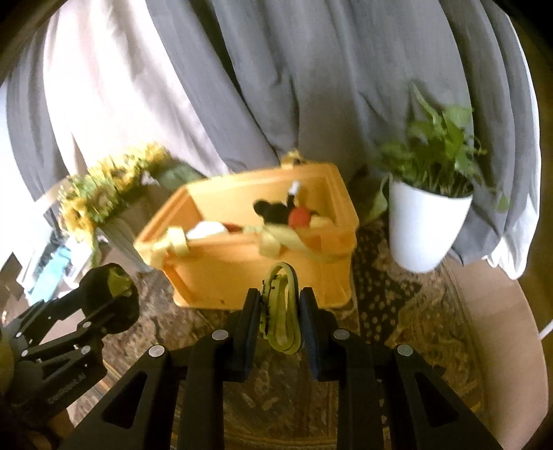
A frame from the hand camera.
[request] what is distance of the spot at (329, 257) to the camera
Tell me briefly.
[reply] The spot at (329, 257) is at a depth of 0.219m.
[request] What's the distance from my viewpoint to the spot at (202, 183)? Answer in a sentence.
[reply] The distance between the lens and the spot at (202, 183) is 0.380m.
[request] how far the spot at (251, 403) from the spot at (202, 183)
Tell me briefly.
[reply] The spot at (251, 403) and the spot at (202, 183) are 0.372m apart.
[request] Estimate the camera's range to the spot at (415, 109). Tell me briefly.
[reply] The spot at (415, 109) lies at roughly 0.260m from the camera.
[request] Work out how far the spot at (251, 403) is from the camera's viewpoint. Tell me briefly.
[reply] The depth at the spot at (251, 403) is 0.201m.
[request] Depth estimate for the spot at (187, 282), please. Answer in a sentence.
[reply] The range from the camera to the spot at (187, 282) is 0.305m.
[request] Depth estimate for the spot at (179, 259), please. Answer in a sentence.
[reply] In this image, the depth of the spot at (179, 259) is roughly 0.251m.
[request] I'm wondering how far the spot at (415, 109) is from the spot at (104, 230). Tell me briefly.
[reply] The spot at (104, 230) and the spot at (415, 109) are 0.617m apart.
